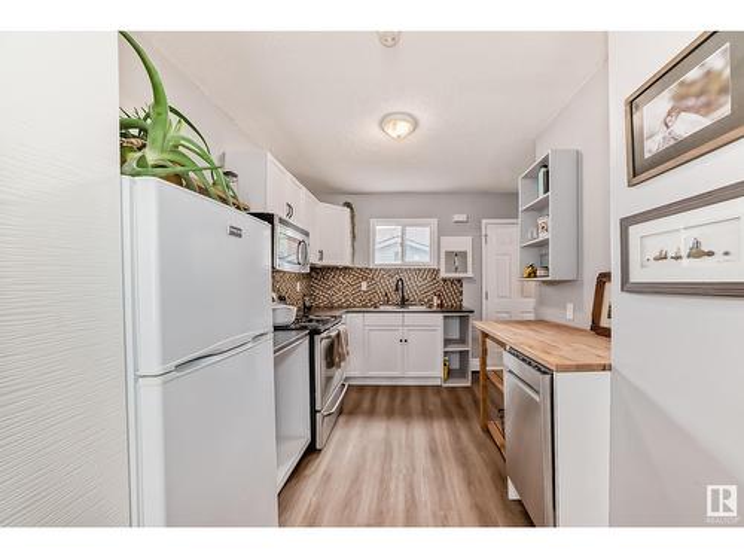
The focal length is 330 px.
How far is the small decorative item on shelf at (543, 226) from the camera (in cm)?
245.9
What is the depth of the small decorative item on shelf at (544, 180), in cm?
235.4
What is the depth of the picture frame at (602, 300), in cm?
195.3
